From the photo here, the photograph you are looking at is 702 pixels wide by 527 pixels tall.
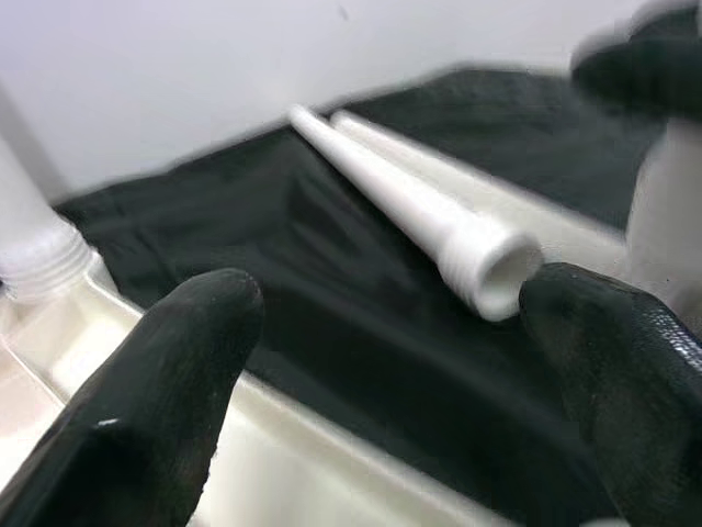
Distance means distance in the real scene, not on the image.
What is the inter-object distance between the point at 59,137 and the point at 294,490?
0.36 metres

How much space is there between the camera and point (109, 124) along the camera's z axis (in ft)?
1.26

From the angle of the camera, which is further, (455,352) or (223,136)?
(223,136)

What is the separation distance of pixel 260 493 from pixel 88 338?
12.8cm

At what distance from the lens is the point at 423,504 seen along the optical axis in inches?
5.34

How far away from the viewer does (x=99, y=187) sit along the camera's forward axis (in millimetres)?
396

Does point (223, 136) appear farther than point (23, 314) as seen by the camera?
Yes

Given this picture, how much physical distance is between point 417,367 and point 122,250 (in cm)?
22.4

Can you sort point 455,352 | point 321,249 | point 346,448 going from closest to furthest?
point 346,448, point 455,352, point 321,249

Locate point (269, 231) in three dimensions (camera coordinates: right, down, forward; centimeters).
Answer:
(-5.9, -2.1, 30.4)

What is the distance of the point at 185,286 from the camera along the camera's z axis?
84 mm

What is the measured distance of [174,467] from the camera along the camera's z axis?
0.200 feet

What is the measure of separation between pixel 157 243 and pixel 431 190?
19.0cm

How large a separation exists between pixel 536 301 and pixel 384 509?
8.8cm

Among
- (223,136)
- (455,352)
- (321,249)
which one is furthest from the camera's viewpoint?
(223,136)

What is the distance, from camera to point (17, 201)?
0.726ft

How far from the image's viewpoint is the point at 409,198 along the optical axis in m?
0.28

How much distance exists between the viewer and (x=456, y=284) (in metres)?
0.23

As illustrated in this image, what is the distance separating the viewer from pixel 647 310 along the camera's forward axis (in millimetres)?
68

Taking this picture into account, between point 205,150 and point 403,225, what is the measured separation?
0.839 feet

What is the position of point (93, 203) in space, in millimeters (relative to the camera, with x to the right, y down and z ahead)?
(-224, -49, 379)

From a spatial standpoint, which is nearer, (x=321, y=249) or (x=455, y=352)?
(x=455, y=352)

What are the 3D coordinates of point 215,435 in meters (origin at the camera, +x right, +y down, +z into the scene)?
(-0.023, 0.029, 0.074)
